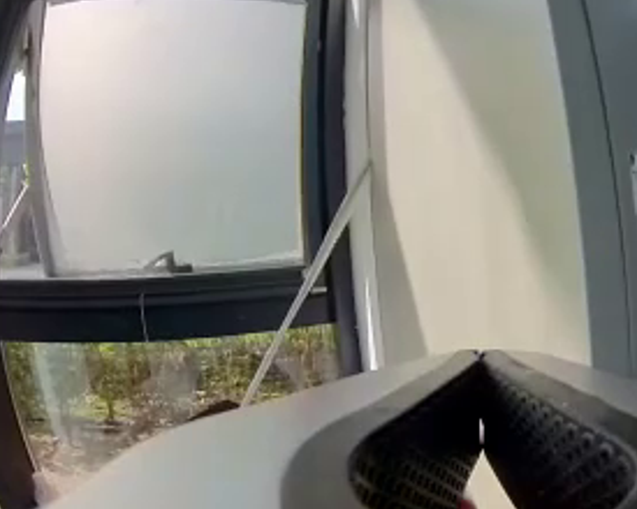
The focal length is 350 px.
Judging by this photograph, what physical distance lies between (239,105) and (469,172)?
79.2cm

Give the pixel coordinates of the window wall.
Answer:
(188,126)

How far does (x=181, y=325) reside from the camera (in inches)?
31.79

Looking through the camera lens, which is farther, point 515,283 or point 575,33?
point 515,283

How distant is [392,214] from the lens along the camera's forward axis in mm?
428

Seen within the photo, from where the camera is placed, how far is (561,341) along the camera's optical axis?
0.147 metres

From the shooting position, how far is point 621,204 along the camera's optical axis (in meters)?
0.126

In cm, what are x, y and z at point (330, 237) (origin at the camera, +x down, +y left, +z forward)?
(-2.6, -1.7, 54.5)

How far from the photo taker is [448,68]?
242 mm

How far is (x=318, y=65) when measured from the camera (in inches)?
32.00

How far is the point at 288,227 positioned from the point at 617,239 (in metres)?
0.824

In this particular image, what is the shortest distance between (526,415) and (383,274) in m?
0.433

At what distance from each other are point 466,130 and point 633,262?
0.147 m

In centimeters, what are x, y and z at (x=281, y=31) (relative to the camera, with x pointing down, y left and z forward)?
(-57.7, 13.8, 86.1)

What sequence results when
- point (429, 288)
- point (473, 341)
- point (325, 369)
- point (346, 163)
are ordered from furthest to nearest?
1. point (325, 369)
2. point (346, 163)
3. point (429, 288)
4. point (473, 341)

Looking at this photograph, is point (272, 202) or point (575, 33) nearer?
point (575, 33)

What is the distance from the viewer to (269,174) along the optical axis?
2.963 feet

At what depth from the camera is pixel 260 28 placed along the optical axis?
33.82 inches
